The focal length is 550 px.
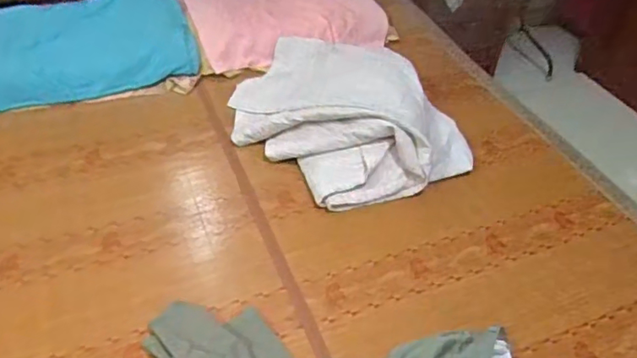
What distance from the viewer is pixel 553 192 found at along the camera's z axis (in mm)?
1362

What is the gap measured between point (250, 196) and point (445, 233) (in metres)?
0.46

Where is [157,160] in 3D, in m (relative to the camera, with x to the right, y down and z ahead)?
(-0.398, -0.045, 1.364)

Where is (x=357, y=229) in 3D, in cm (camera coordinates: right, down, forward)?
(8.8, 11.3, 123.5)

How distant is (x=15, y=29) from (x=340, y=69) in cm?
92.8

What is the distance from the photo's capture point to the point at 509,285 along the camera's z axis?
1.15 metres

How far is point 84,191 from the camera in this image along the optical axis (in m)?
1.28

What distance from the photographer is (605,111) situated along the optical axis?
2.23 m

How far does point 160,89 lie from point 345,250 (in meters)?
0.73

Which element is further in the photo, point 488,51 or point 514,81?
point 514,81

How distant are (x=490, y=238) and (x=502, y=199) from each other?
0.15 metres

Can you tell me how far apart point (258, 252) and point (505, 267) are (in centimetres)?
52.9

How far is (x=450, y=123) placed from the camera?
54.88 inches

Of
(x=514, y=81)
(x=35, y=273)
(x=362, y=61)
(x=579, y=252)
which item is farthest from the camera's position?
(x=514, y=81)

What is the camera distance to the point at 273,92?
1508 mm

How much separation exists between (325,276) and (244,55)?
2.590 ft

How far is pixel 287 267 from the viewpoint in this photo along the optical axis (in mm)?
1160

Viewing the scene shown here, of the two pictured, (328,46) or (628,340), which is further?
(328,46)

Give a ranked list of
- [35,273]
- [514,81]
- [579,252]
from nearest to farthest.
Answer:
[35,273]
[579,252]
[514,81]

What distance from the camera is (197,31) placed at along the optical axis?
1.66 m

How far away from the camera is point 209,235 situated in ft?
3.98

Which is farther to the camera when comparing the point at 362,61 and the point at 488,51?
the point at 488,51

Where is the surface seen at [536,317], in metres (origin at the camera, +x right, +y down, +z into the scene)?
(0.435, 0.278, 1.104)
